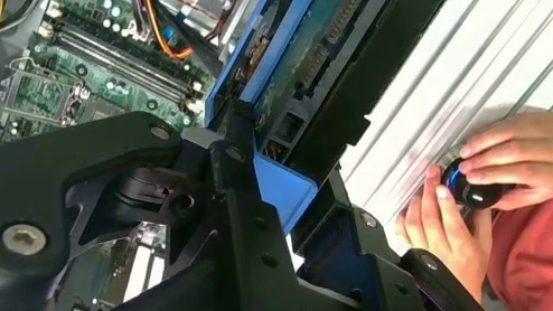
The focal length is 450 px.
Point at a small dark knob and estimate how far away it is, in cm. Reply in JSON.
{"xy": [479, 197], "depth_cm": 47.8}
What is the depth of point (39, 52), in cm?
42.0
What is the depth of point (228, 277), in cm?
7.7
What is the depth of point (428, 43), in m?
0.456
